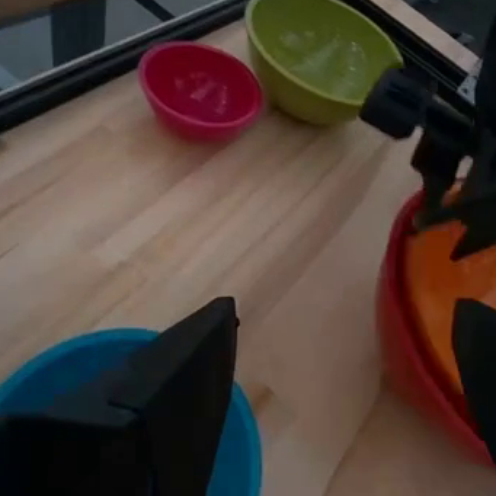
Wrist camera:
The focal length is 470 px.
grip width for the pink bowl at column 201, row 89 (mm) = 112
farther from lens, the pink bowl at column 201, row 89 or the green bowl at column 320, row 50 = green bowl
